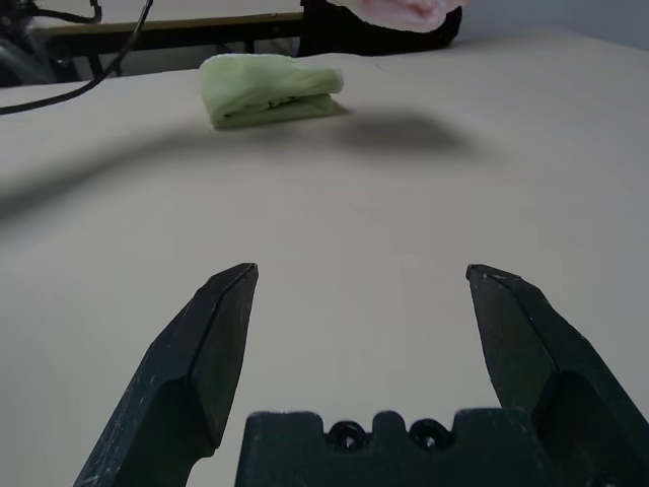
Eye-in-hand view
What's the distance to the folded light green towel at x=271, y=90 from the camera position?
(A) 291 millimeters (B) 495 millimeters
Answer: B
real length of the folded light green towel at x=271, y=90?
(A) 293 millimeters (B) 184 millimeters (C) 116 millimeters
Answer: B
